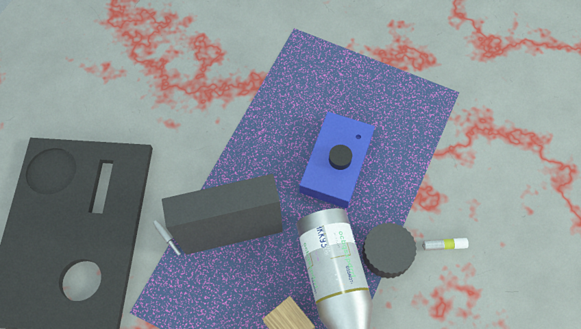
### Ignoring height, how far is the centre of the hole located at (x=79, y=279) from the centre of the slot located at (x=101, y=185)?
10.0 cm

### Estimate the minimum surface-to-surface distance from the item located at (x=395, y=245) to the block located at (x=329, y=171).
3.6 cm

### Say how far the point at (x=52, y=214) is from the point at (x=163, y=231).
11.9 cm

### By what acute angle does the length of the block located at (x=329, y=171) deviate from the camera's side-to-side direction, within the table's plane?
70°

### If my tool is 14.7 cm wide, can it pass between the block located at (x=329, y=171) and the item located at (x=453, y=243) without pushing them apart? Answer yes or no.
No

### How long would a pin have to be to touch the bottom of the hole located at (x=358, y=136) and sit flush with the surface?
0.5 cm

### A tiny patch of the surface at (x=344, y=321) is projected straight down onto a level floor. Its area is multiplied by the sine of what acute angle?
60°

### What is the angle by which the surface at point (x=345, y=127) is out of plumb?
90°

